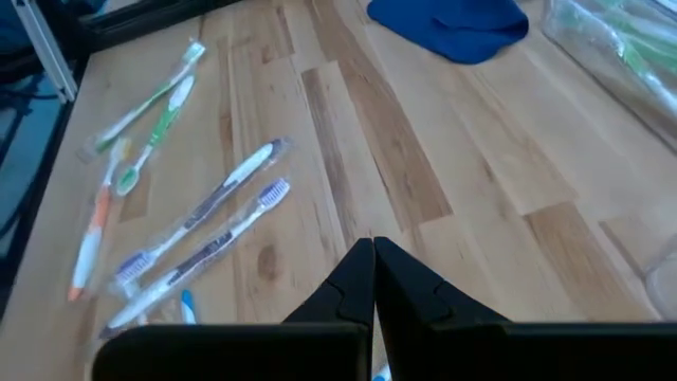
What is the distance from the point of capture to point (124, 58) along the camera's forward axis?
50.2 cm

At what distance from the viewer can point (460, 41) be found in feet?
1.197

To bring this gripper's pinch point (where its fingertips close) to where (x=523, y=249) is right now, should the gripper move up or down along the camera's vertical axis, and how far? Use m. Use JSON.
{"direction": "down", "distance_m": 0.023}

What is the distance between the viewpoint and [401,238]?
0.264 meters

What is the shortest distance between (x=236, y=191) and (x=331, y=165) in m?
0.093

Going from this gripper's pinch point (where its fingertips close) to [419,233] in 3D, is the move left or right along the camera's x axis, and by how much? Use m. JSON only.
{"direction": "right", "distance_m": 0.046}

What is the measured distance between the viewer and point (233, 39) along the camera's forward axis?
0.468 metres

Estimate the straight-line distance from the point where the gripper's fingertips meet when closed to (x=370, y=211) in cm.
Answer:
17.3

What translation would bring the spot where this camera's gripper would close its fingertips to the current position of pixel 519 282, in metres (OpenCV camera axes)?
(0.106, 0.043, 0.120)

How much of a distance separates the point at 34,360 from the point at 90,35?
46.0cm

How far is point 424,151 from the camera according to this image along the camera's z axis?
11.89 inches

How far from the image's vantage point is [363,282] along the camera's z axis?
0.240ft

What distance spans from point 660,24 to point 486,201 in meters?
0.229

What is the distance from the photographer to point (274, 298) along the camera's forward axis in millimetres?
259

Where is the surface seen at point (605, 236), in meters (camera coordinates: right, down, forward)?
(0.178, 0.031, 0.233)

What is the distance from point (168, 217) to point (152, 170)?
0.071 meters

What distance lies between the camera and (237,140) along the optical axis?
360mm

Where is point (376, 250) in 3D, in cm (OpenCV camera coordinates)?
(0.8, 1.6, 9.3)

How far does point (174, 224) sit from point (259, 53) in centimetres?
24.3

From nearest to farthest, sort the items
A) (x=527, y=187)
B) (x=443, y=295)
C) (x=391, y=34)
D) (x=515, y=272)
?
(x=443, y=295) < (x=515, y=272) < (x=527, y=187) < (x=391, y=34)

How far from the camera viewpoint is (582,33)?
31.7cm

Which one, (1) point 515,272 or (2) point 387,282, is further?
(1) point 515,272

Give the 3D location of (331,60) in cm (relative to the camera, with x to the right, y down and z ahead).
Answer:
(-1.6, -15.0, 39.8)

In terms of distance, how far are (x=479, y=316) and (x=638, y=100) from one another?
328 millimetres

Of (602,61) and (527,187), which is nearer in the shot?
(527,187)

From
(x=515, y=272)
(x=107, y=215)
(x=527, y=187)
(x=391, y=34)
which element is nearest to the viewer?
(x=515, y=272)

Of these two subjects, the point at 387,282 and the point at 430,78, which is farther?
the point at 430,78
